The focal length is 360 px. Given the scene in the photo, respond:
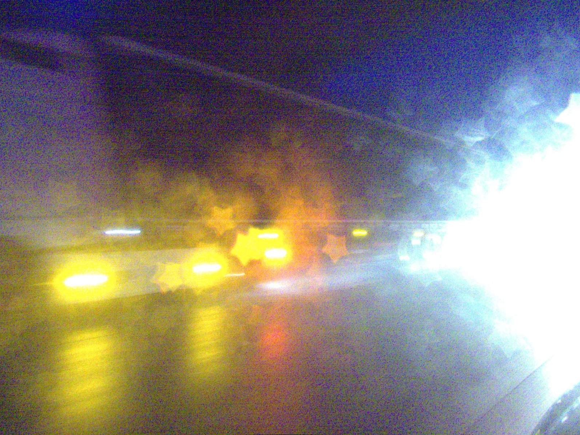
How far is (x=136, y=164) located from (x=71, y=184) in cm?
93

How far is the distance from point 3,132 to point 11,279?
5.99 feet

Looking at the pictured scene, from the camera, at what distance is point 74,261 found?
497 centimetres

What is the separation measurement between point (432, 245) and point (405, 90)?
11.3m

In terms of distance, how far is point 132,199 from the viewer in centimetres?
553

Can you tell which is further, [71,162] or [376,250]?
[376,250]

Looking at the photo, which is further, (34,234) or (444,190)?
(444,190)

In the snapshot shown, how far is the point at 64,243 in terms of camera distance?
5033 mm

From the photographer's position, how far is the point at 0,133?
4563 mm

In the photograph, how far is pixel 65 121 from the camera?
16.2 feet

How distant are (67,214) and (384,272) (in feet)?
23.4

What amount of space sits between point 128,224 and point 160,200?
23.2 inches

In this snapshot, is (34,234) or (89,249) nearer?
(34,234)

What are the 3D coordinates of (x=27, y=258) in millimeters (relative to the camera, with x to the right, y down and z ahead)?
(-3422, 516, 4668)

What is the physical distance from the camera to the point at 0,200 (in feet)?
14.6

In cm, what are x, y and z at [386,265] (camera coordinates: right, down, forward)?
(280, 134, 1038)

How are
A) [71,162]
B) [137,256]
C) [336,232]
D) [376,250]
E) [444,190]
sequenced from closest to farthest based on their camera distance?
[71,162] < [137,256] < [336,232] < [376,250] < [444,190]

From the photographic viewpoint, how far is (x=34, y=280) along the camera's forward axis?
469cm

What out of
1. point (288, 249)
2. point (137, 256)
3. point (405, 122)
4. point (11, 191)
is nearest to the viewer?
point (405, 122)

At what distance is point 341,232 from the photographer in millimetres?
8317

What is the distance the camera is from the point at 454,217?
486 inches

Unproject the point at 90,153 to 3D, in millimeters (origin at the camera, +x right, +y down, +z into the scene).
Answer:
(-2853, -876, 5111)

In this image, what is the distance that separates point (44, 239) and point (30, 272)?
0.44m
